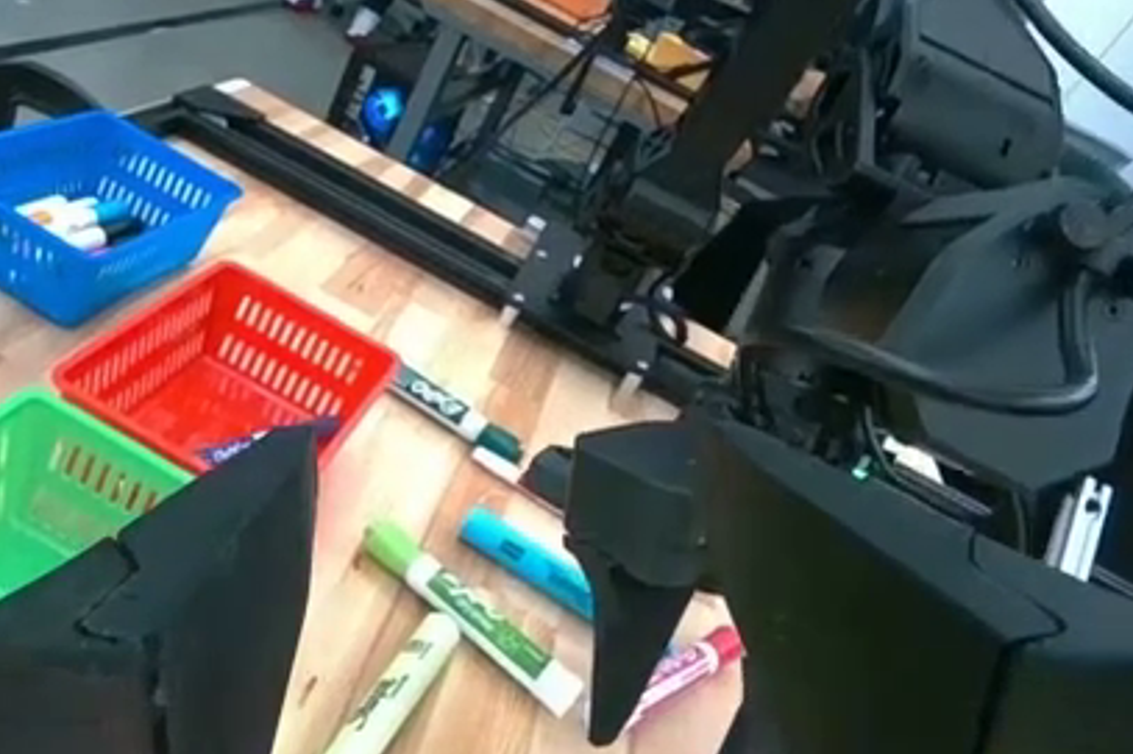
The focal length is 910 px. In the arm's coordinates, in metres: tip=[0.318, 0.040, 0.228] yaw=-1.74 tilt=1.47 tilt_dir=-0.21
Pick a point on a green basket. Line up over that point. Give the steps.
Green basket: at (34, 482)
Where the gripper would land: below the picture
Gap right in the picture ≈ -0.102 m
Gap up in the picture ≈ 0.201 m
Picture right, in the arm's axes = (cos(yaw), sin(yaw)) = (cos(-1.74), sin(-1.74)) = (-0.168, -0.986)
Picture up, in the arm's axes = (-sin(yaw), cos(yaw)) = (0.986, -0.168)
Move = gap right × picture right + gap up × picture up = -0.102 × (-0.168, -0.986) + 0.201 × (0.986, -0.168) = (0.215, 0.067) m
Goal = tip + move = (0.318, 0.040) + (0.215, 0.067) = (0.533, 0.107) m
Length of the move = √(0.215² + 0.067²) = 0.225 m
Lined up before the move (within 0.02 m)? 0.225 ≥ 0.02, so no
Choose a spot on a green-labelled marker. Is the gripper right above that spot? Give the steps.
Green-labelled marker: at (524, 660)
Where the gripper would land: below the picture
Gap right in the picture ≈ 0.119 m
Gap up in the picture ≈ 0.201 m
Picture right, in the arm's axes = (cos(yaw), sin(yaw)) = (cos(-1.74), sin(-1.74)) = (-0.168, -0.986)
Picture up, in the arm's axes = (-sin(yaw), cos(yaw)) = (0.986, -0.168)
Move = gap right × picture right + gap up × picture up = 0.119 × (-0.168, -0.986) + 0.201 × (0.986, -0.168) = (0.178, -0.151) m
Goal = tip + move = (0.318, 0.040) + (0.178, -0.151) = (0.496, -0.111) m
Length of the move = √(0.178² + (-0.151)²) = 0.233 m
Lined up (within 0.02 m)? 0.233 ≥ 0.02, so no
